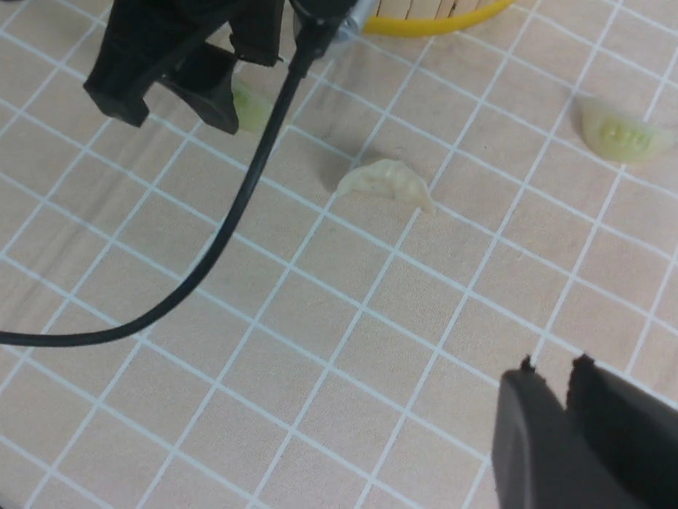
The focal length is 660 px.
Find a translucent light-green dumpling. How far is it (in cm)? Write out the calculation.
Location: (626, 140)
Edge pixels: (609, 160), (629, 116)
Span in the image = √((629 − 609)² + (160 − 116)²) = 48 px
True span ≈ 2.8 cm
Distance = focal length × true span ÷ span in the image = 660 × 2.8 ÷ 48 = 38.5 cm
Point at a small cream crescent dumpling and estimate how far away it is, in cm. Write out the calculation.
Location: (384, 179)
Edge pixels: (348, 173), (427, 189)
Span in the image = √((427 − 348)² + (189 − 173)²) = 81 px
True span ≈ 4.7 cm
Distance = focal length × true span ÷ span in the image = 660 × 4.7 ÷ 81 = 38.3 cm
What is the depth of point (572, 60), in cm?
44.2
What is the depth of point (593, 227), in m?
0.401
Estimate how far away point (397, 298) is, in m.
0.382
